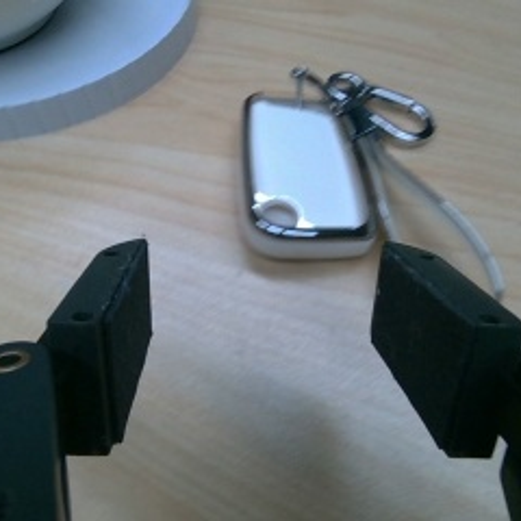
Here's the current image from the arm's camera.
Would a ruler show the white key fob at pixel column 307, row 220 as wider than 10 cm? No
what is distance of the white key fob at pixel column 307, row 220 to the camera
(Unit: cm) Approx. 14.5 cm
